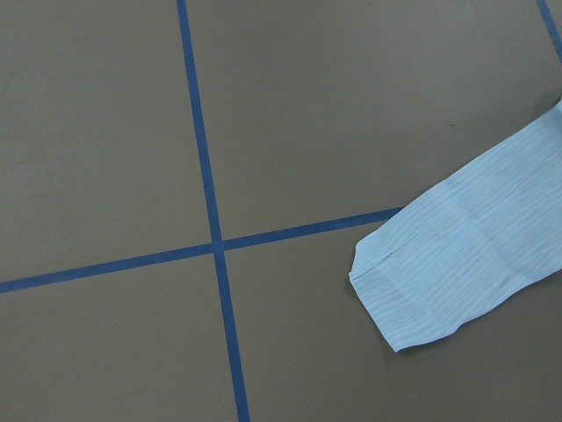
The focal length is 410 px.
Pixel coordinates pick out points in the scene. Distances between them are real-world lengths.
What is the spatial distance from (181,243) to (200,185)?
0.197 ft

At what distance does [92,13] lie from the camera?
456 millimetres

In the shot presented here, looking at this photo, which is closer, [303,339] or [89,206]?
[303,339]

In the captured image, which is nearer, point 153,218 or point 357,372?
point 357,372

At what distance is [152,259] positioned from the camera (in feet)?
1.282

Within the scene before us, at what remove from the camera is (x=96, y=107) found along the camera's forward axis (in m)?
0.429

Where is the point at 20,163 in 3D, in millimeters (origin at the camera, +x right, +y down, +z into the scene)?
(-265, -51, 414)

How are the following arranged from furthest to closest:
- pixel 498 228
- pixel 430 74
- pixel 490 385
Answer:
pixel 430 74, pixel 498 228, pixel 490 385

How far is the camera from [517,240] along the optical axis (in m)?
0.391

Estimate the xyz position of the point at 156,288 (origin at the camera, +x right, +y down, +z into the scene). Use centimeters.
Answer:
(-11.7, 7.1, 38.4)

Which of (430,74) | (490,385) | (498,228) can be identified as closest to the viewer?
(490,385)

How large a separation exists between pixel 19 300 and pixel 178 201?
0.566ft

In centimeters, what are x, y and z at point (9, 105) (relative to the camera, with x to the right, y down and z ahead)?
(-28.7, -11.3, 42.9)

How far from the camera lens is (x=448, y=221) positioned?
0.395 metres

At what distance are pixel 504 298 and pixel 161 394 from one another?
0.325 metres

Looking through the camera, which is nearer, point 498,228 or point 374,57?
point 498,228

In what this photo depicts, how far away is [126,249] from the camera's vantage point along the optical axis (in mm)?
393

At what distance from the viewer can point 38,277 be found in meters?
0.387

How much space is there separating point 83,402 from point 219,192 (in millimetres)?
225

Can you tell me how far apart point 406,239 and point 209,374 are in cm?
22.1

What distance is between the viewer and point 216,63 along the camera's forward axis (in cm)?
44.1

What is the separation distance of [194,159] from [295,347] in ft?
0.683

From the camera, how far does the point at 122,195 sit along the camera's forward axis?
40.6 centimetres
